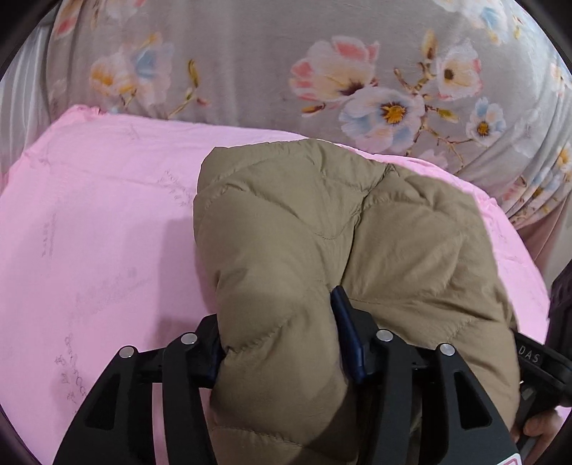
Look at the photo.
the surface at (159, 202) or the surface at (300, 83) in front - the surface at (159, 202)
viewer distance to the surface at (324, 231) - 141 millimeters
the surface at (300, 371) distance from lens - 66 millimeters
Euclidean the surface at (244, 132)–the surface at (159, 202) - 255 millimeters
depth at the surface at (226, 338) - 77 millimeters
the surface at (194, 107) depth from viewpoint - 417 millimeters
